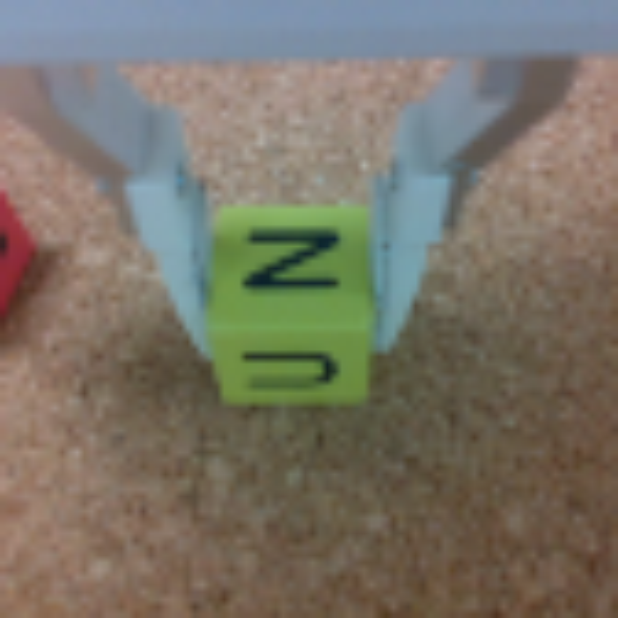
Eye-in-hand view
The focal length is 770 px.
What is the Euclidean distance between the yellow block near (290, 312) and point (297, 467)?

38 millimetres

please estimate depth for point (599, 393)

183 millimetres

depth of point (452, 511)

170 millimetres

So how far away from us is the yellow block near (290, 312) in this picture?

167 millimetres

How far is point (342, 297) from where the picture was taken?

168 millimetres

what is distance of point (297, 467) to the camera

178 millimetres

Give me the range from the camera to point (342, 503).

173 millimetres

